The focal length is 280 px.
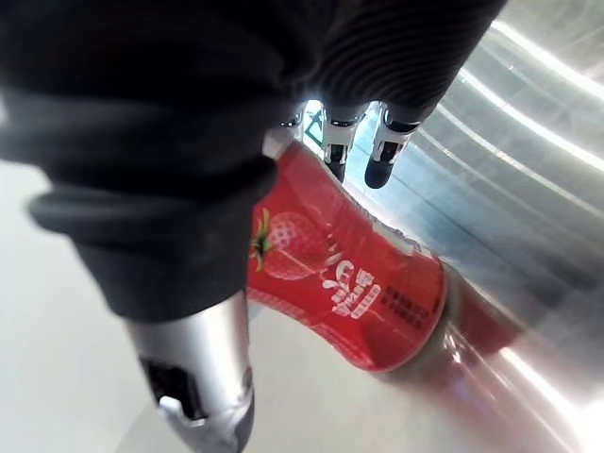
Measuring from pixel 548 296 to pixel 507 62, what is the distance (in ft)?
0.481

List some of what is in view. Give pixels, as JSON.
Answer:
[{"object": "red tub", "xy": [349, 283]}]

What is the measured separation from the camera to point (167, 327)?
6.0 centimetres

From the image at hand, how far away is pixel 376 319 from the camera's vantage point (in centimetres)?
13.3

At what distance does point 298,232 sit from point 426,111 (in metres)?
0.067

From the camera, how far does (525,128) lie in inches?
6.61

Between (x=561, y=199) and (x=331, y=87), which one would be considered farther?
(x=561, y=199)

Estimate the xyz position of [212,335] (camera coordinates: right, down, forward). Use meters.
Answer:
(-0.019, 0.022, 0.064)

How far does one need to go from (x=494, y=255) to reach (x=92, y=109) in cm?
19.6

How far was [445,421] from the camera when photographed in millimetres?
155

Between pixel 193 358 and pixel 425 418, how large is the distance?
158 millimetres

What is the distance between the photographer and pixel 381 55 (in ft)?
0.231

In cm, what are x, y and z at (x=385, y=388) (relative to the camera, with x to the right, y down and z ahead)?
(5.9, 9.8, 18.4)

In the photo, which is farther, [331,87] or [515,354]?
[515,354]

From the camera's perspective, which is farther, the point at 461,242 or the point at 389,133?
the point at 461,242

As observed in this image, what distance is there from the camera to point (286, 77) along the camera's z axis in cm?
5.4

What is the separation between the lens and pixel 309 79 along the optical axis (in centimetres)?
6.7

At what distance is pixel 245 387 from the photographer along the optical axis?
0.249ft
